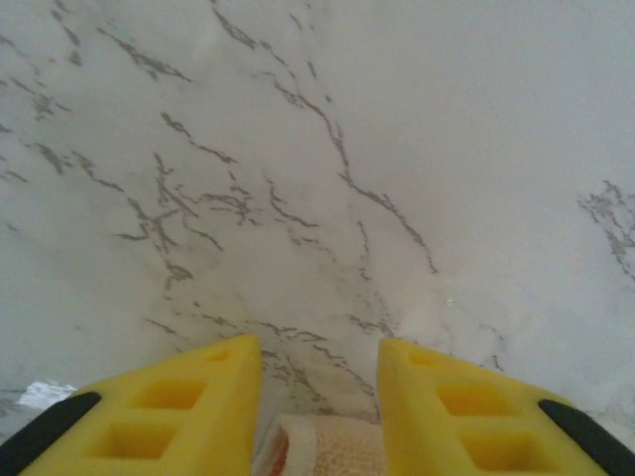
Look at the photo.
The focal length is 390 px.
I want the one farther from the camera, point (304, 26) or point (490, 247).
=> Point (490, 247).
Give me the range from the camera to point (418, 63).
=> 0.085m.
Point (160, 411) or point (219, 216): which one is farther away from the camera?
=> Point (219, 216).
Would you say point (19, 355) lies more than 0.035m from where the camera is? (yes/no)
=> Yes.
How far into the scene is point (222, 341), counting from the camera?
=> 0.088m.
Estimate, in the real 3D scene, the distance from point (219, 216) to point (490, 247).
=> 0.071m.
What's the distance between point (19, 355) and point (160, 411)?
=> 0.039m.
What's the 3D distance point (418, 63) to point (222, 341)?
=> 0.075m.
